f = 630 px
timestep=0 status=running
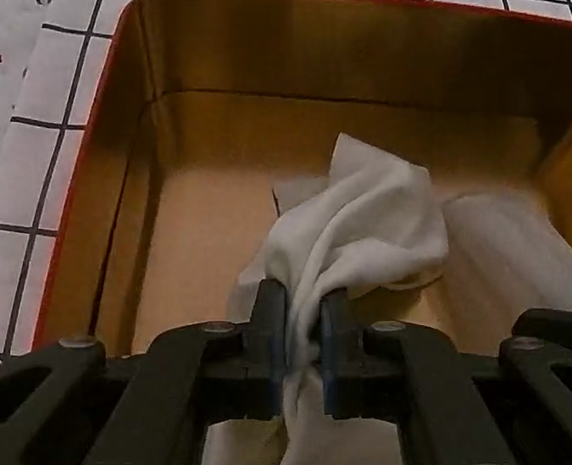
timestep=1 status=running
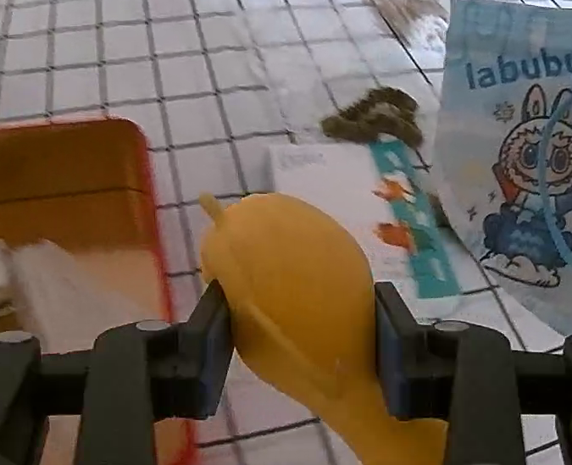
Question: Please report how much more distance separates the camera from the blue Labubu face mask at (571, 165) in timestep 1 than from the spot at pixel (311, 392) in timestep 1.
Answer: About 38mm.

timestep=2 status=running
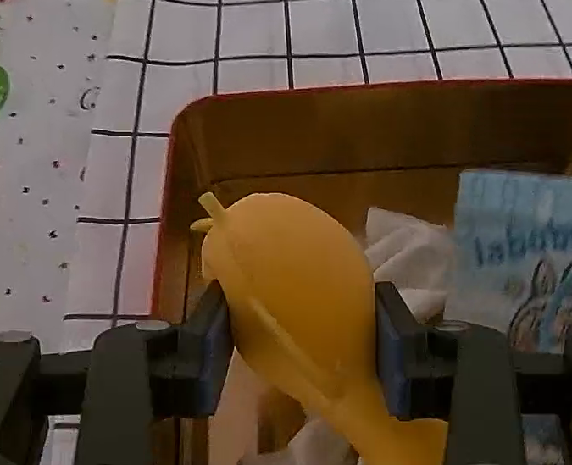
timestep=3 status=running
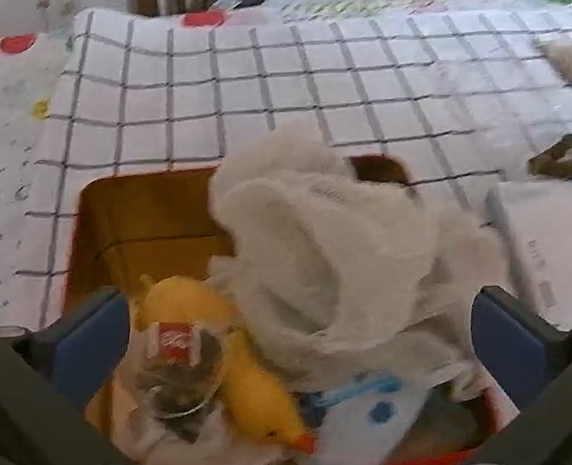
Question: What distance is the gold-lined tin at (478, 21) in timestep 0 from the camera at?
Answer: About 192mm.

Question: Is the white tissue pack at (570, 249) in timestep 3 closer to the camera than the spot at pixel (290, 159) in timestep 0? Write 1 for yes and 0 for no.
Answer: 0

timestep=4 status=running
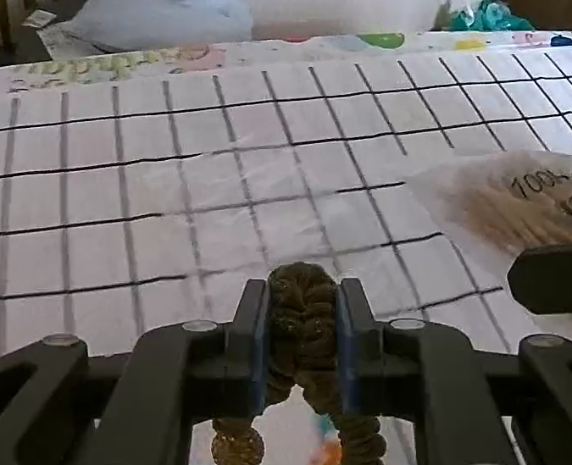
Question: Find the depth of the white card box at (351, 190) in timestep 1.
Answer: About 341mm.

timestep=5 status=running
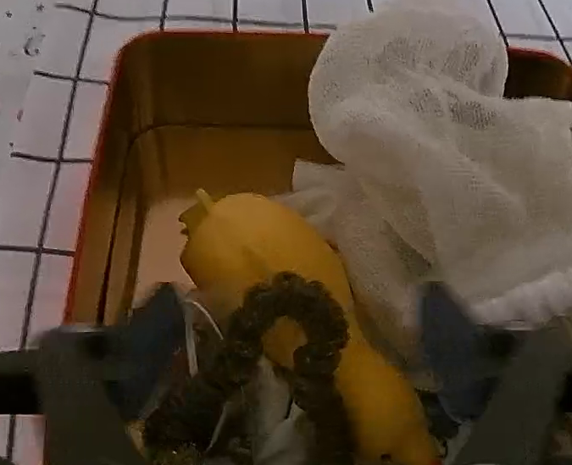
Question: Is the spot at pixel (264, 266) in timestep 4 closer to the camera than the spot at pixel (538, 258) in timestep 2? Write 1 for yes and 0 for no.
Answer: 0

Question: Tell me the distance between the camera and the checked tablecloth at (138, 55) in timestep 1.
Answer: About 436mm.

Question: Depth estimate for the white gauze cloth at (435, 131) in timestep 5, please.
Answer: About 184mm.

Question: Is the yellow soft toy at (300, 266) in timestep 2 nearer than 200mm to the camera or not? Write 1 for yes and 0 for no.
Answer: 1

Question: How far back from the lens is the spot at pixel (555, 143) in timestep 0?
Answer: About 234mm.

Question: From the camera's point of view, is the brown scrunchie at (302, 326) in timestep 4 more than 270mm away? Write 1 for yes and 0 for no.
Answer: 0

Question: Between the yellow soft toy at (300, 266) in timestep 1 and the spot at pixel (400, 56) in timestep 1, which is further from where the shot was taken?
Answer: The spot at pixel (400, 56) in timestep 1.

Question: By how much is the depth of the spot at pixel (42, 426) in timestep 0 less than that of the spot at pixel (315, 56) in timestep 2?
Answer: 247mm.

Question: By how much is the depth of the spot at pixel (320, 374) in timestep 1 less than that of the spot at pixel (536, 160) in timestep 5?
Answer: 45mm.

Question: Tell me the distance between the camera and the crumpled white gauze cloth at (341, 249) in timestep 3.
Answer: About 284mm.

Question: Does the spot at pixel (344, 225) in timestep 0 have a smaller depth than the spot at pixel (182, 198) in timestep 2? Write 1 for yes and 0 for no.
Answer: 1

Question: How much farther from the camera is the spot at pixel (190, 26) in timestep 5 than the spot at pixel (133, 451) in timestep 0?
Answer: 244mm.

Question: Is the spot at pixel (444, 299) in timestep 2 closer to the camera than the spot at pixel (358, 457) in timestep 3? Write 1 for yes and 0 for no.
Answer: 1

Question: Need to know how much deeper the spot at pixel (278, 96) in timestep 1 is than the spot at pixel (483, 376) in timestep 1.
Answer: About 331mm.

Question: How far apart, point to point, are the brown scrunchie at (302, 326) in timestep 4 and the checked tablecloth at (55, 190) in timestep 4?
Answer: About 291mm.

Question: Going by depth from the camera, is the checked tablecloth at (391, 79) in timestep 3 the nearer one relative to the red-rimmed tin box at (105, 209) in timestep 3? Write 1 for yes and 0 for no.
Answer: 0

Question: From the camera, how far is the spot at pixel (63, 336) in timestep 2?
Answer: About 245mm.

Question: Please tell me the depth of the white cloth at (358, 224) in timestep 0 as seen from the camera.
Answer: About 162mm.

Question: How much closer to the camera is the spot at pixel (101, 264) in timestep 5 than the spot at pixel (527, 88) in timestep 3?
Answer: 305mm.

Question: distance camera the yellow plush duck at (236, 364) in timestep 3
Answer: About 278mm.

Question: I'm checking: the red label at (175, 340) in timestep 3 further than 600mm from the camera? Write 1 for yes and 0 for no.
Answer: 0

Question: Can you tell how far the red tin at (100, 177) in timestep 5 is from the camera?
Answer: About 194mm.

